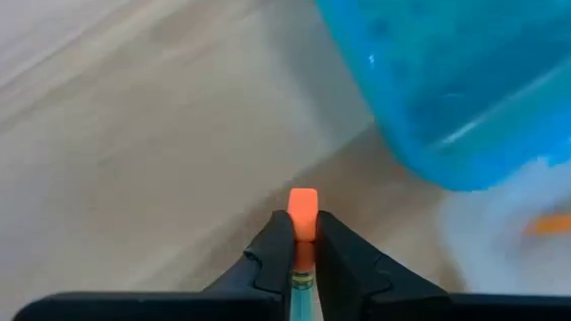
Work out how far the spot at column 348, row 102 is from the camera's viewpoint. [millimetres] 128 mm
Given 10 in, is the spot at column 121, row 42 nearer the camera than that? Yep
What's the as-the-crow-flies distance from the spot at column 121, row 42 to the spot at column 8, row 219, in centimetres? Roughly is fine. 7 cm
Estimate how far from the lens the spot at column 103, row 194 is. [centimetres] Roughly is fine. 11 cm
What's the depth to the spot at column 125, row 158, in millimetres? 113 mm
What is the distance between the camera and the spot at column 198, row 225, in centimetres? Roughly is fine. 12 cm
